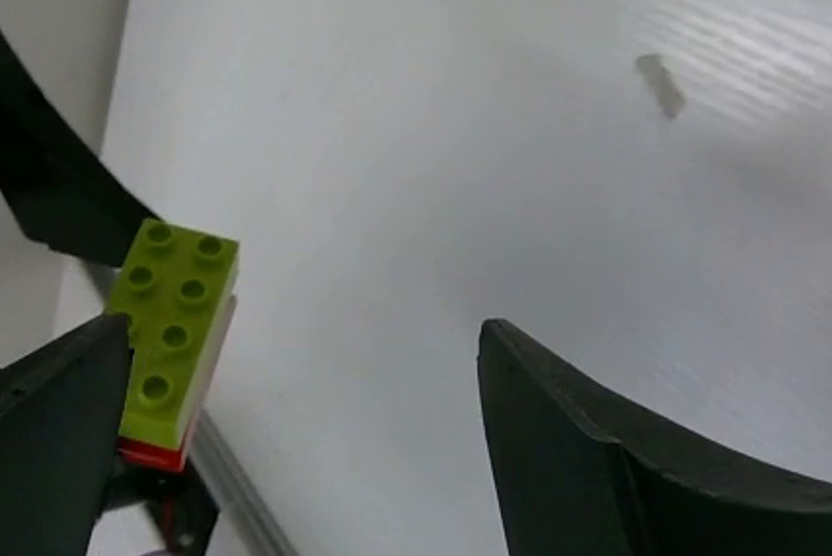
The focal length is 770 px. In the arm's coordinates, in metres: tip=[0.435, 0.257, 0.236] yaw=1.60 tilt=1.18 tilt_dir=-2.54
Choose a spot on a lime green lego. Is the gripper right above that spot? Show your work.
Lime green lego: at (178, 278)
Spot straight below the gripper: (779, 292)
Gap right in the image ~ -0.089 m
Gap up in the image ~ 0.007 m
Image right, in the arm's axes = (cos(yaw), sin(yaw)) = (cos(1.60), sin(1.60)) = (-0.029, 1.000)
Image up, in the arm's axes = (-sin(yaw), cos(yaw)) = (-1.000, -0.029)
Move = gap right * image right + gap up * image up = -0.089 * (-0.029, 1.000) + 0.007 * (-1.000, -0.029) = (-0.004, -0.089) m
Target = tip + move = (0.435, 0.257) + (-0.004, -0.089) = (0.431, 0.168) m
Distance to move = sqrt((-0.004)**2 + (-0.089)**2) = 0.089 m
Lined up (within 0.02 m)? 0.089 >= 0.02, so no
